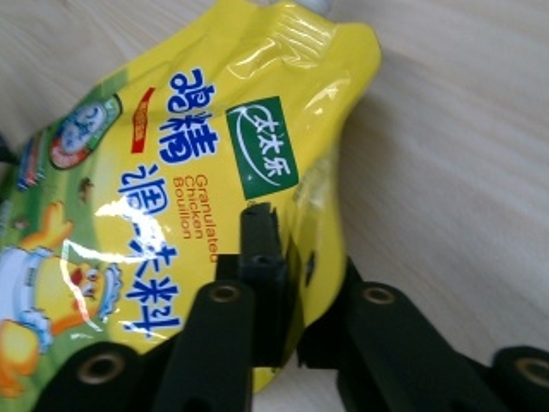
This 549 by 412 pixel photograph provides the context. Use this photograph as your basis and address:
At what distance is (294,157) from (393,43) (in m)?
0.074

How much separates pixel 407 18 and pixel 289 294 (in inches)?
4.76

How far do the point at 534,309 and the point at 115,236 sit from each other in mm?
130

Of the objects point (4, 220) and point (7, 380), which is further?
point (4, 220)

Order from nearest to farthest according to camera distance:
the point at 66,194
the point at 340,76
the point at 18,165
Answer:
the point at 340,76, the point at 66,194, the point at 18,165

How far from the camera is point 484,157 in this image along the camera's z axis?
0.118 metres

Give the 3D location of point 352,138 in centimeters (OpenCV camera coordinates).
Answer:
(2.8, -2.4, 13.6)

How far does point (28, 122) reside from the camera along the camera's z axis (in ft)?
0.739

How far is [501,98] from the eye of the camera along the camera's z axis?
0.122m

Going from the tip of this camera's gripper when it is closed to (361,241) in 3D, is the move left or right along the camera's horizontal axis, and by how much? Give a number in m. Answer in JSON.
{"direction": "right", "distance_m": 0.029}

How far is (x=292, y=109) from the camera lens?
0.109 m

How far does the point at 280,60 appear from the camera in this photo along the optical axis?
12.1 centimetres

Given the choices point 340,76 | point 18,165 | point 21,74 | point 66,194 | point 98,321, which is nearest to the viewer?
point 340,76

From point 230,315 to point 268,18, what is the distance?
10.6 centimetres

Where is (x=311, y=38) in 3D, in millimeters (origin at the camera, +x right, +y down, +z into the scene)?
(11, -51, 114)

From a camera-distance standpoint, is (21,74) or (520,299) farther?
(21,74)

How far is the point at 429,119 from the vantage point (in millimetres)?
128

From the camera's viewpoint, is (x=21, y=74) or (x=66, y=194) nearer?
(x=66, y=194)

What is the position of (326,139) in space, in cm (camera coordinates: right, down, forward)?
(1.3, -1.7, 9.7)

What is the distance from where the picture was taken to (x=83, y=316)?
5.03 inches

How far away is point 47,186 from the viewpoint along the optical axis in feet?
0.508

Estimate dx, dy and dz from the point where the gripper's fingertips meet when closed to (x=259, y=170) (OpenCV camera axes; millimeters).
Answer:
(-4, -18, 14)

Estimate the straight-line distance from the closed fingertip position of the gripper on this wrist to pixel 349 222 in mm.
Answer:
29

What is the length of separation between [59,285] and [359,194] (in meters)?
0.116

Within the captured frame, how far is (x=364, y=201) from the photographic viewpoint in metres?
0.127

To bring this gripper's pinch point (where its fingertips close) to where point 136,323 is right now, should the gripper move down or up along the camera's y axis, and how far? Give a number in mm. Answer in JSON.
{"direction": "down", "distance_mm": 33}

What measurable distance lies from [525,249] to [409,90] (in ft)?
0.207
